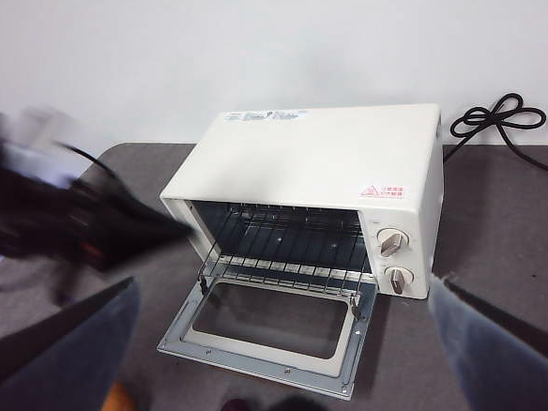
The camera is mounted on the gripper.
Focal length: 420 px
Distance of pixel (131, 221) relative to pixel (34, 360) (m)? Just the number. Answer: 0.302
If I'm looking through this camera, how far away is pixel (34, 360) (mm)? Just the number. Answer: 83
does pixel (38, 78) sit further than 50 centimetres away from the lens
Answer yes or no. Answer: yes
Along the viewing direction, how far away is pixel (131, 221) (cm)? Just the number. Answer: 37.4
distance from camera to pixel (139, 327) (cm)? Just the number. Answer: 71.1
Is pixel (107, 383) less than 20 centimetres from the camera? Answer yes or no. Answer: yes
